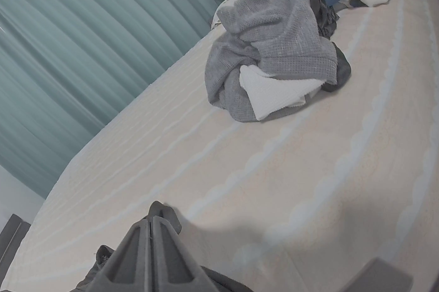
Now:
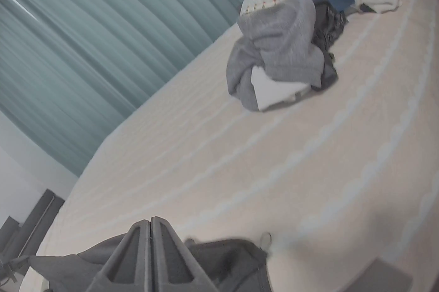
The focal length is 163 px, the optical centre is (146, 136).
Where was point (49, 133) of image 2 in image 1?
[14, 153]
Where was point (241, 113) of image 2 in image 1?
[230, 125]
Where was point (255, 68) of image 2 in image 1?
[244, 67]
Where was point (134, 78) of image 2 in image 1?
[103, 94]
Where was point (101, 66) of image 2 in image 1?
[68, 80]
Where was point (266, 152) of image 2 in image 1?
[278, 181]
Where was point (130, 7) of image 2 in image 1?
[100, 19]
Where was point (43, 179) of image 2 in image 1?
[8, 203]
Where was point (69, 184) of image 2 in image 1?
[36, 207]
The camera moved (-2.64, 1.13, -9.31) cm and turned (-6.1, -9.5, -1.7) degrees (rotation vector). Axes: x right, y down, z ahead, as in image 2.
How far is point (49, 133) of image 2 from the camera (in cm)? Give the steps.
Match in image 1: (14, 153)
Lens distortion: too large to triangulate
Depth: about 208.9 cm
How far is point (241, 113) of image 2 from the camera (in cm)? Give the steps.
Match in image 1: (230, 125)
Lens distortion: too large to triangulate
Depth: about 30.4 cm
